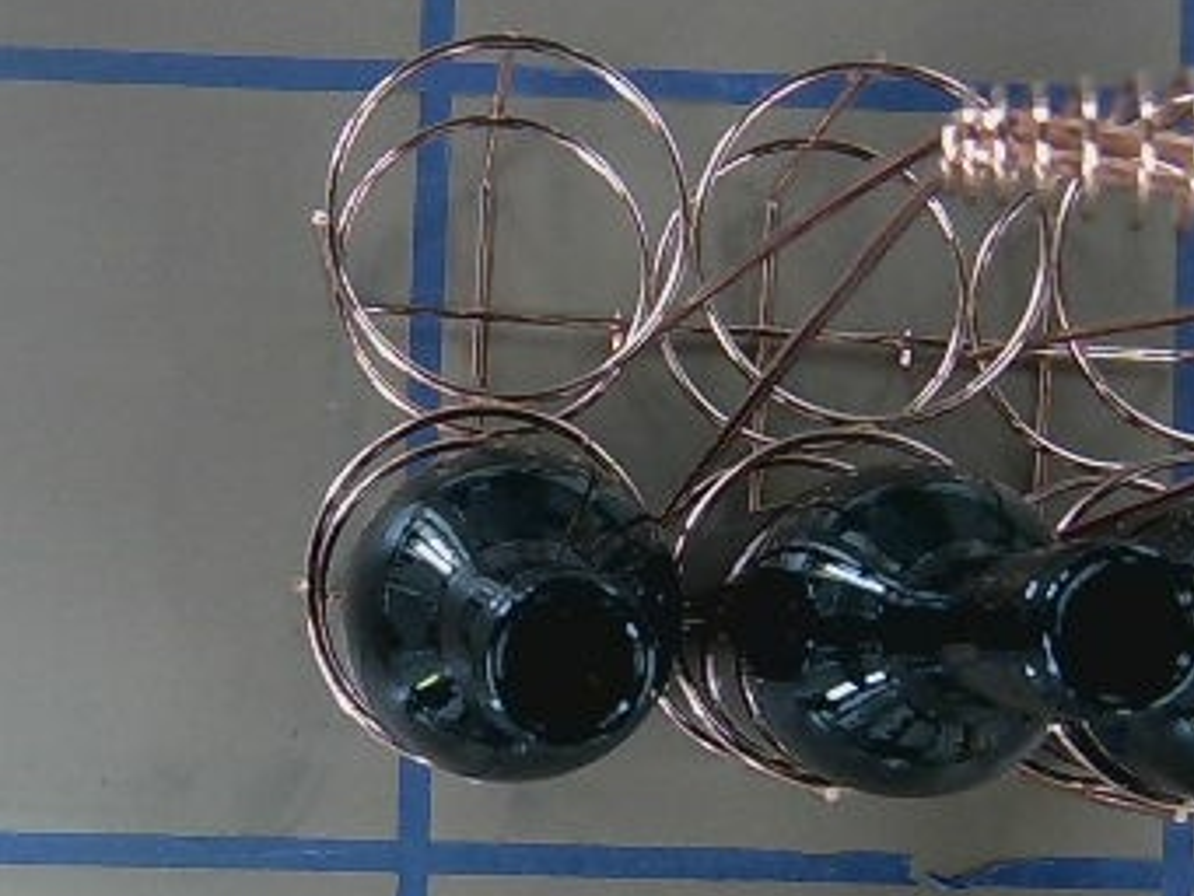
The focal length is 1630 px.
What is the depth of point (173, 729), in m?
0.50
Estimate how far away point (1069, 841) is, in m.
0.51
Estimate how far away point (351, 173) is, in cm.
49.8
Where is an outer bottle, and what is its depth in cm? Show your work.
Location: (901, 617)
Opposite edges: (874, 472), (1010, 764)
Apparent size = √((1010 - 874)² + (764 - 472)²) = 322 px
Actual size ≈ 6.7 cm
Depth = focal length · actual size / apparent size = 1630 · 6.7 / 322 = 33.9 cm
